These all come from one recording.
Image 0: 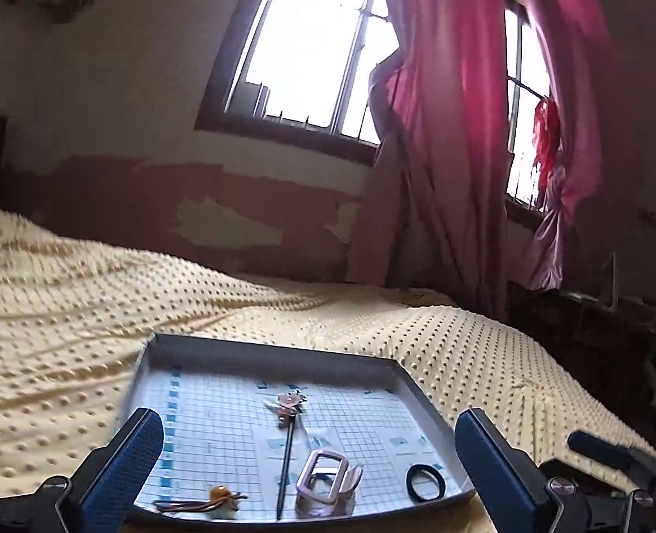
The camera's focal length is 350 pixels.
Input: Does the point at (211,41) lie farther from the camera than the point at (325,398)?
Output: yes
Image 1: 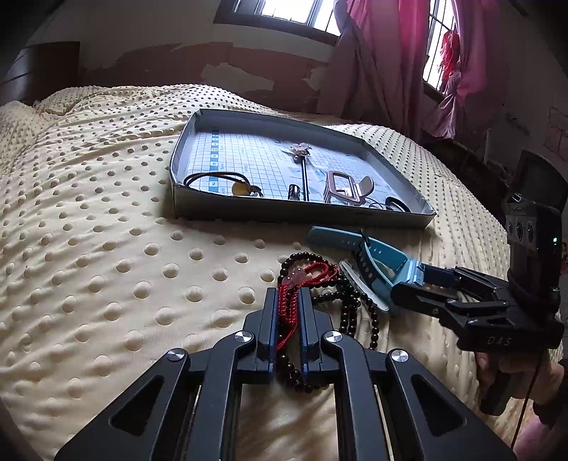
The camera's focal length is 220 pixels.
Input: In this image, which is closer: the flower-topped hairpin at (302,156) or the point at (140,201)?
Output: The point at (140,201) is nearer the lens.
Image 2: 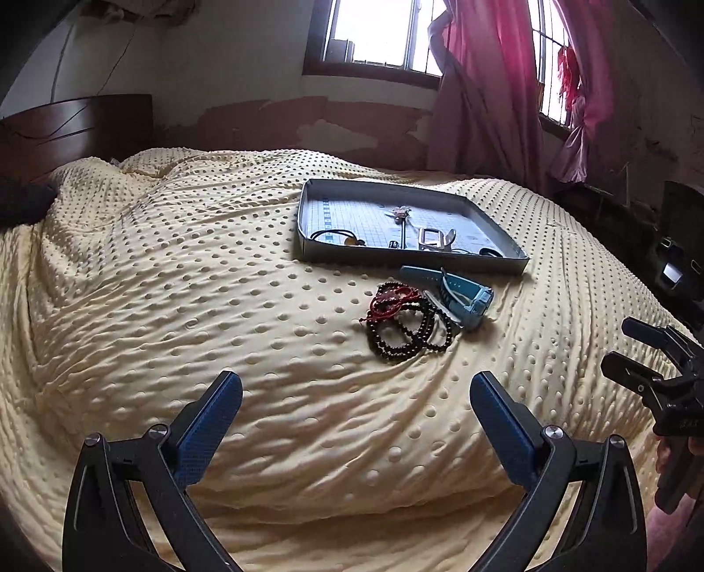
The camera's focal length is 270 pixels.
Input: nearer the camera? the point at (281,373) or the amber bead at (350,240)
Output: The point at (281,373) is closer.
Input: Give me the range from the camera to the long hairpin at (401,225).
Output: Approximately 43.0 cm.
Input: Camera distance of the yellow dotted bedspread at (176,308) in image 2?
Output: About 19.9 cm from the camera.
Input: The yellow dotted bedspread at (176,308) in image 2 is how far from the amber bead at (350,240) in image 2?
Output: Looks like 21.4 cm.
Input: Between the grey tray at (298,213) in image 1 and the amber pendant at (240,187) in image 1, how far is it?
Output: approx 5.7 cm
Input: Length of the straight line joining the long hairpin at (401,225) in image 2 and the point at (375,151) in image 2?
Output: 89.9 cm
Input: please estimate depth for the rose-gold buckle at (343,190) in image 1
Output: Maybe 22.6 cm.
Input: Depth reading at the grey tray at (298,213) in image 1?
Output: About 18.7 cm.
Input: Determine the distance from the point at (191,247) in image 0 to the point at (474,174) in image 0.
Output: Close to 102.1 cm.
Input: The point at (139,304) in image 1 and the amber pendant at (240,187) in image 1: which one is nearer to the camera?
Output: Should be the point at (139,304) in image 1.
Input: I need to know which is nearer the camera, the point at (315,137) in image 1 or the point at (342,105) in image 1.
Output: The point at (315,137) in image 1, by the look of it.
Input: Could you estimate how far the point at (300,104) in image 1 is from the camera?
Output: Somewhere near 97.9 cm.
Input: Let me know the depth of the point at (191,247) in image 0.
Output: 113.6 cm or so.
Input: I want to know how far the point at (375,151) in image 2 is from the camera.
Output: Close to 113.2 cm.
